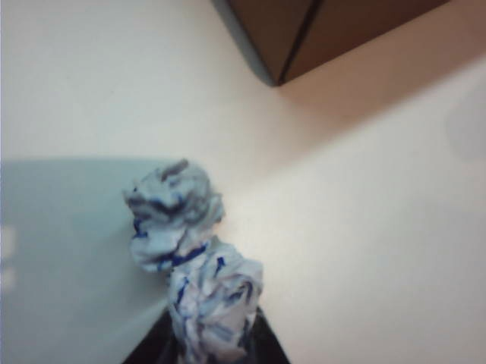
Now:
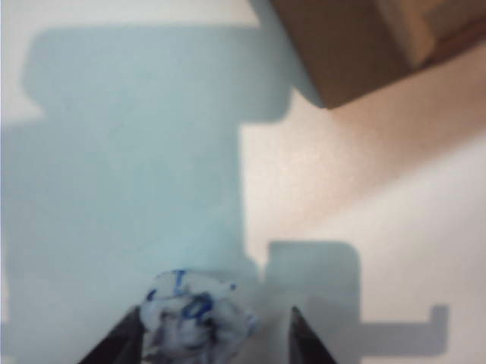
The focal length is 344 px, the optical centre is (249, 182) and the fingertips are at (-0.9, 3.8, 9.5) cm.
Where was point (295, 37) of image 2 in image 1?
[247, 26]
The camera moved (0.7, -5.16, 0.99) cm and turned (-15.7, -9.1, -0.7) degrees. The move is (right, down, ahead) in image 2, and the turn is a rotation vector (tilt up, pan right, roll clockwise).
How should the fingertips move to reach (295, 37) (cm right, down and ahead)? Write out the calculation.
Same point in image 1: (247, 26)
Lens distortion: small
Corrected for the turn = (247, 26) rotated by (15.7, 9.1, 0.7) degrees = (310, -111)
Disparity in y = -111 - 37 = -148 px
Pixels from centre = -111 - 182 = -293 px
Depth = (focal length × move down - pixels from centre × move ahead) / disparity = (344 × (-5.16) - (-293) × 0.99) / (-148) = (-1775.04 - (-290.07)) / (-148) = -1484.97 / (-148) = 10.0 cm
Right of the camera = (x - centre x) × depth / focal length = (295 - 249) × 10.0 / 344 = 1.3 cm
Down from the camera = (y - centre y) × depth / focal length = (37 - 182) × 10.0 / 344 = -4.2 cm
Offset = (right, down, depth) - fingertips = (1.3, -4.2, 10.0) - (-0.9, 3.8, 9.5) = (2.2, -8.0, 0.5) cm
Would closing now pinch that exact spot? no
